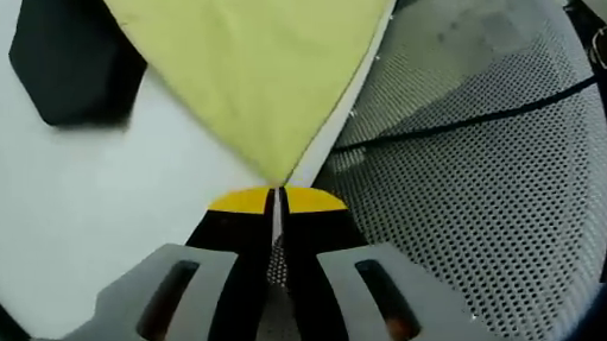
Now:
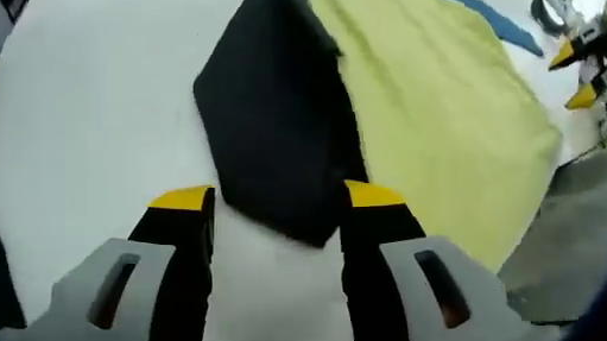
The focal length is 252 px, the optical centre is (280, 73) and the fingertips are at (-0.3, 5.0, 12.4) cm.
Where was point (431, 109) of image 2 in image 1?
out of view
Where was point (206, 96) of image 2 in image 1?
[18, 58]
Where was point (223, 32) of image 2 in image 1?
[22, 5]
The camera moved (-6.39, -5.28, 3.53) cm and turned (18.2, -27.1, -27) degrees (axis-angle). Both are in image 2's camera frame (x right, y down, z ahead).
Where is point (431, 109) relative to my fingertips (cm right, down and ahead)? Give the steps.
Match in image 1: out of view, so can't triangulate
Estimated depth ≈ 18.7 cm
Right of the camera ≈ 13.1 cm
Down from the camera ≈ 3.2 cm
From the fingertips = (right, down, depth) - fingertips = (13.1, 3.2, 18.7) - (-0.3, 5.0, 12.4) = (13.4, -1.8, 6.3) cm
Would the fingertips close on that exact spot? no
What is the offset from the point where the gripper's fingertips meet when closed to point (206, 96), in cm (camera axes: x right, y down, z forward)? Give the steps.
Match in image 1: (18, 58)
Lens distortion: too large to triangulate
Estimated depth ≈ 16.6 cm
Right of the camera ≈ -5.0 cm
Down from the camera ≈ 1.6 cm
From the fingertips = (right, down, depth) - fingertips = (-5.0, 1.6, 16.6) - (-0.3, 5.0, 12.4) = (-4.7, -3.4, 4.2) cm
Would the fingertips close on that exact spot? no
